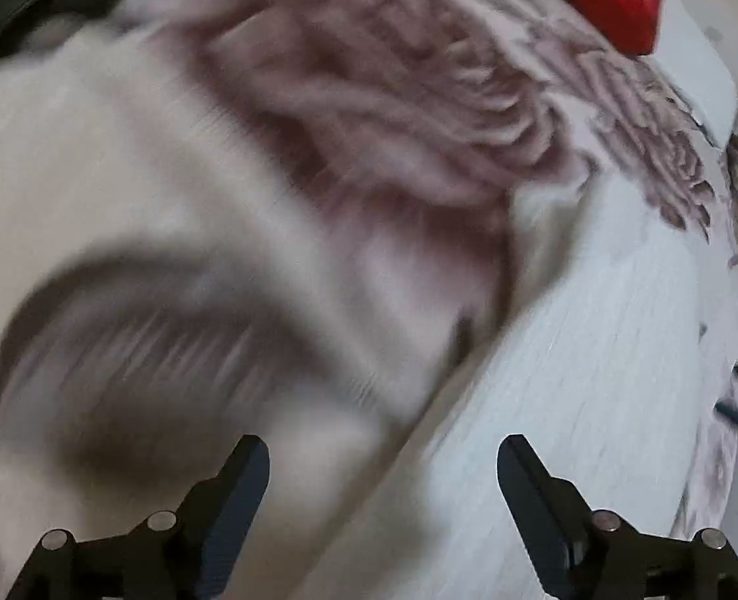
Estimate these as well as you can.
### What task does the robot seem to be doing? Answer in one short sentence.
It seems to be handling or moving cloth, though the exact task isn't clear.

### Between the spot at (421,17) and the spot at (242,244), what's closest to the camera?
The spot at (242,244).

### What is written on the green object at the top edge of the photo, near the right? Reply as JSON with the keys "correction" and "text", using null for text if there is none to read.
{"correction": "The object at the top edge near the right is red, not green.", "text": null}

### Give the depth of the floral blanket at (116,203) relative to the camera. [centimeters]
20.2 centimetres.

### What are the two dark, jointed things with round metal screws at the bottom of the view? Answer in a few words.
The gripper's fingers

### Say the depth of the spot at (348,491). [centimeters]
19.3 centimetres.

### Please compute the straight-line distance between the floral blanket at (116,203) and the spot at (68,504). [centimeters]
16.9 centimetres.

